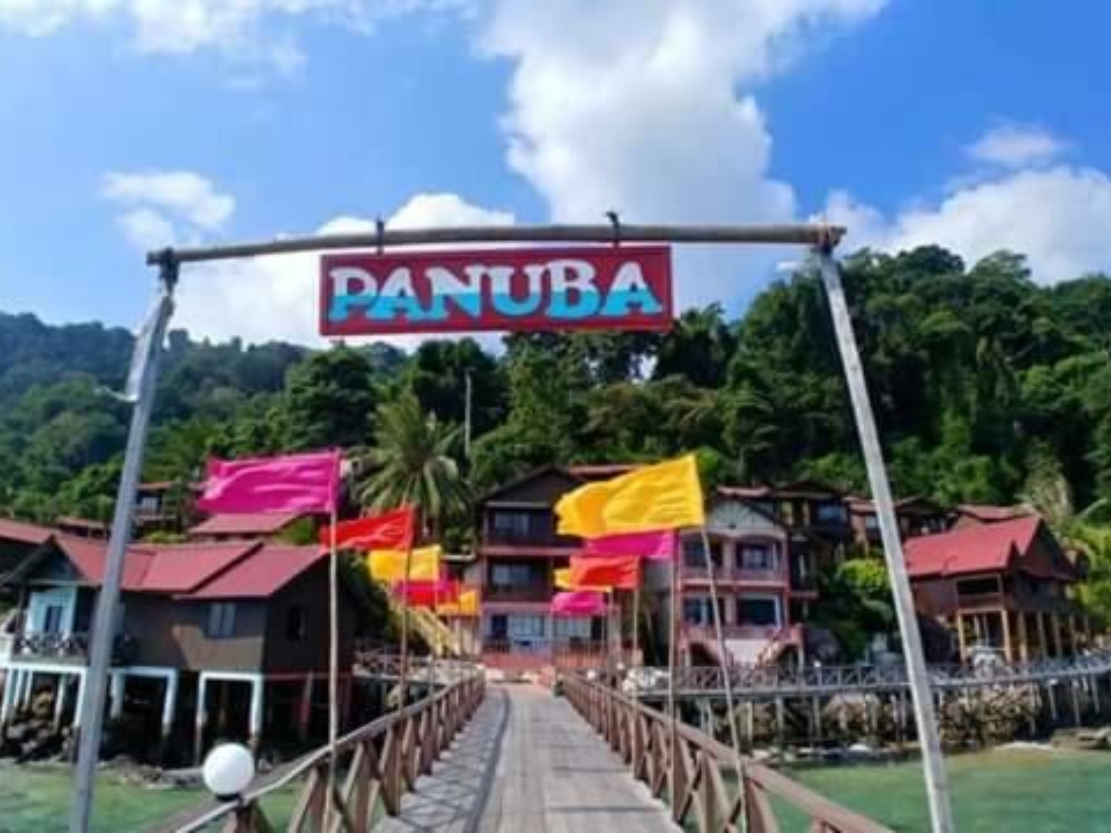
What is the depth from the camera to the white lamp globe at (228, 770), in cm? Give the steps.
Opposite edges: (228, 742), (228, 798)
Real span across the view: about 30.1 cm
Span in pixels = 798 - 742 = 56 px
Focal length: about 910 px
Depth = focal length * real span / span in pixels = 910 * 30.1 / 56 = 489.1 cm
